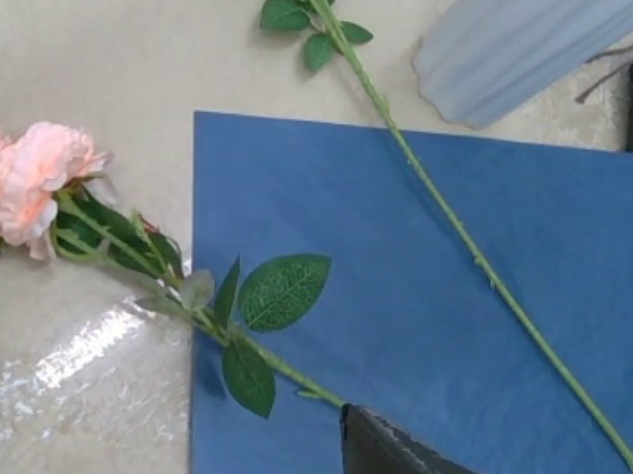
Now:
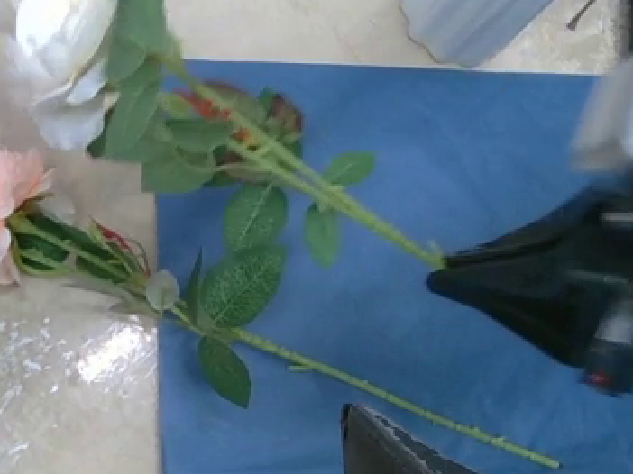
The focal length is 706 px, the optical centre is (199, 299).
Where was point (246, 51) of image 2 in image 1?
[258, 96]
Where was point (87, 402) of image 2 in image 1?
[78, 450]
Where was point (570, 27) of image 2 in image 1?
[578, 101]
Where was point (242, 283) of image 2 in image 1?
moved
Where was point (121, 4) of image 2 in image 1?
moved
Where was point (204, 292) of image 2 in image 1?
moved
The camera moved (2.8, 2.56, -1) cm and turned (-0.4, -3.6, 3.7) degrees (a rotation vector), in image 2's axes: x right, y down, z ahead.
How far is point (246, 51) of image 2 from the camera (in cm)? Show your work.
Same point in image 1: (258, 96)
Lens distortion: small
With the camera's turn undone = (258, 96) rotated by (0.4, 3.6, -3.7) degrees = (290, 84)
Parallax in x = 290 − 246 = 44 px
Pixels from centre = 290 − 199 = 91 px
Depth = (focal length × move right − pixels from centre × move ahead) / parallax = (706 × 2.8 − 91 × (-1)) / 44 = (1976.8 − (-91)) / 44 = 2067.8 / 44 = 47.0 cm
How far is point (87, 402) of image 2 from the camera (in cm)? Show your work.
Same point in image 1: (78, 450)
Lens distortion: small
With the camera's turn undone = (78, 450) rotated by (0.4, 3.6, -3.7) degrees = (133, 450)
Parallax in y = 450 − 402 = 48 px
Pixels from centre = 450 − 299 = 151 px
Depth = (focal length × move down − pixels from centre × move ahead) / parallax = (706 × 2.56 − 151 × (-1)) / 48 = (1807.36 − (-151)) / 48 = 1958.36 / 48 = 40.8 cm
